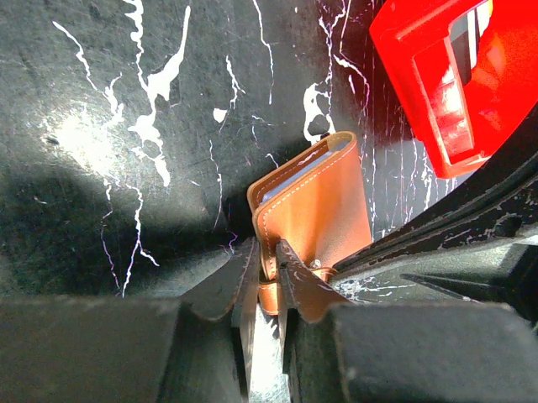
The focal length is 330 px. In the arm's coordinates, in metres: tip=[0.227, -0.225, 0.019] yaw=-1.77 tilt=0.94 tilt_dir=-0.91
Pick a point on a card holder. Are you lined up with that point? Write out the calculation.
Card holder: pixel (308, 203)
Going straight down, the gripper lands at: (266, 247)
Offset right in the picture ≈ 0.019 m
Offset up in the picture ≈ 0.019 m
Picture right, in the arm's axes = (cos(yaw), sin(yaw)) = (cos(-1.77), sin(-1.77)) = (-0.198, -0.980)
Picture up, in the arm's axes = (-sin(yaw), cos(yaw)) = (0.980, -0.198)
Move = offset right · picture right + offset up · picture up = 0.019 · (-0.198, -0.980) + 0.019 · (0.980, -0.198) = (0.015, -0.022) m
New position = tip + move = (0.227, -0.225) + (0.015, -0.022) = (0.242, -0.247) m
Distance to move = √(0.015² + (-0.022)²) = 0.027 m
Lined up (within 0.02 m)? 0.027 ≥ 0.02, so no
